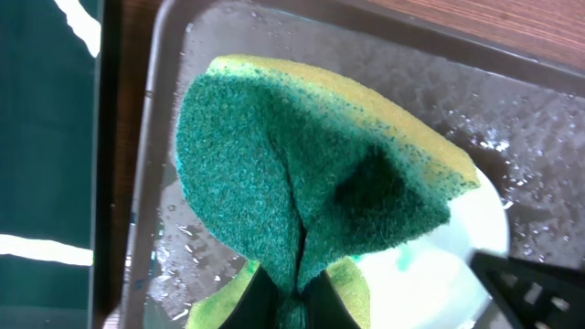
closer to viewer pixel (x=564, y=252) vs the sponge @ (x=311, y=174) ... The sponge @ (x=311, y=174)
pixel (x=438, y=200) depth value ... 6.1 cm
viewer distance to pixel (x=205, y=208) ... 7.9 cm
larger camera distance pixel (x=281, y=110) or the plate @ (x=430, y=273) ... The plate @ (x=430, y=273)
pixel (x=48, y=308) depth estimate ... 21.1 cm
the sponge @ (x=311, y=174)–the plate @ (x=430, y=273) distance ... 22.8 cm
